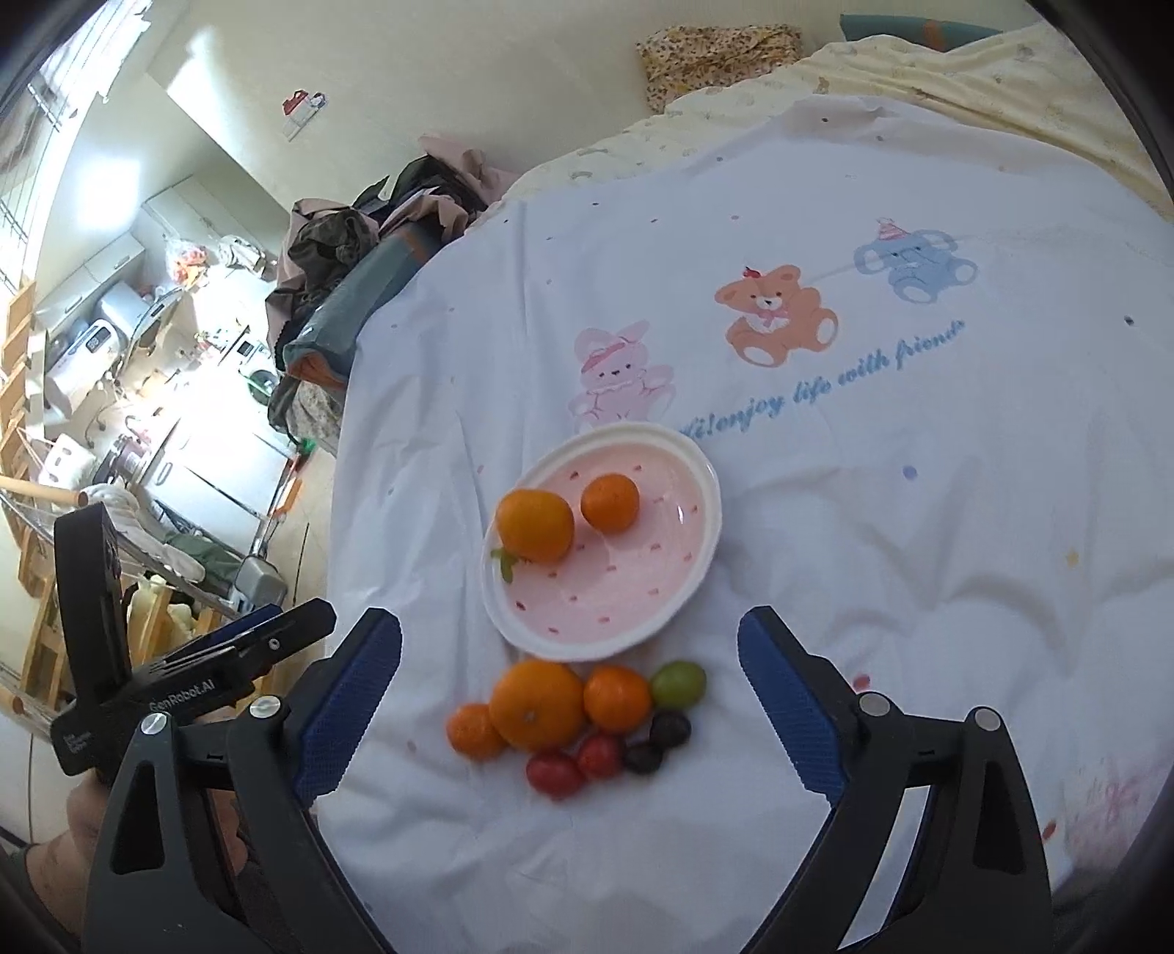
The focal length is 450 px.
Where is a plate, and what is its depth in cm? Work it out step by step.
Location: (613, 594)
Edges: (506, 638), (698, 447)
Size in pixels = sqrt((698 - 506)^2 + (638 - 447)^2) = 271 px
True size ≈ 19.7 cm
Depth = focal length * true size / size in pixels = 450 * 19.7 / 271 = 32.7 cm
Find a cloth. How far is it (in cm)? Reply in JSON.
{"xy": [947, 465], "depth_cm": 21.2}
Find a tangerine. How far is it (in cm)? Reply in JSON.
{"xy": [536, 704], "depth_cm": 24.8}
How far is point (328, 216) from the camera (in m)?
0.731
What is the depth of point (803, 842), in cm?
14.5
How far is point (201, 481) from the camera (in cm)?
187.6
